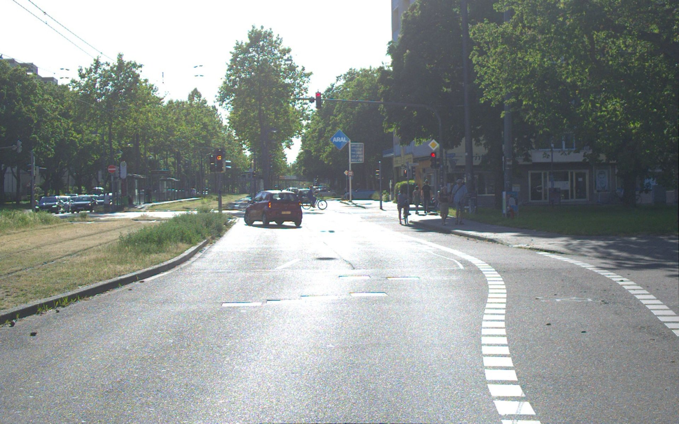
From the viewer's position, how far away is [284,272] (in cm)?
2214

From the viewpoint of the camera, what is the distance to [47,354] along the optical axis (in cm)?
1137

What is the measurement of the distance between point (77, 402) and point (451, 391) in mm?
2825

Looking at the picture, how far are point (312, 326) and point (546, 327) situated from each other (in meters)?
2.60

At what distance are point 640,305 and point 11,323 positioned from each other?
802cm

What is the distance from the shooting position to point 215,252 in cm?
2922

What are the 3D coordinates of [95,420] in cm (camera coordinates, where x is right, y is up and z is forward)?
(-160, -141, 804)

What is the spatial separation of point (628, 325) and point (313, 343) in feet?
12.6

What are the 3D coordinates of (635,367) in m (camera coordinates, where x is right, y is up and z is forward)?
(2.59, -1.38, 10.54)

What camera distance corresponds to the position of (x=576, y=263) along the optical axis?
24074 millimetres

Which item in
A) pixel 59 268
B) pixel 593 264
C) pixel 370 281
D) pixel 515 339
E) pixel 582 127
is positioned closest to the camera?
pixel 515 339

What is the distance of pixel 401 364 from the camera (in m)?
10.6

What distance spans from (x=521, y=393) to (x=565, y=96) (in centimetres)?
2998

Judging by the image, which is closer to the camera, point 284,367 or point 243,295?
point 284,367

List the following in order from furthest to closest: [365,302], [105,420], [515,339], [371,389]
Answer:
[365,302] > [515,339] > [371,389] > [105,420]

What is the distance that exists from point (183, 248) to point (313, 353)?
15885 millimetres

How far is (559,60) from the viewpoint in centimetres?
3650

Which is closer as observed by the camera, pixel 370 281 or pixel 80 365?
pixel 80 365

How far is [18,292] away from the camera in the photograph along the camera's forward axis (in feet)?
56.7

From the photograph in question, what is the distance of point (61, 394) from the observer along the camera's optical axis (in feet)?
29.8

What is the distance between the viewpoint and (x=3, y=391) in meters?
9.26

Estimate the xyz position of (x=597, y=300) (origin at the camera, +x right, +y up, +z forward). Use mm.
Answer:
(3596, -1271, 16743)

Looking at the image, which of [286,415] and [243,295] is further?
[243,295]
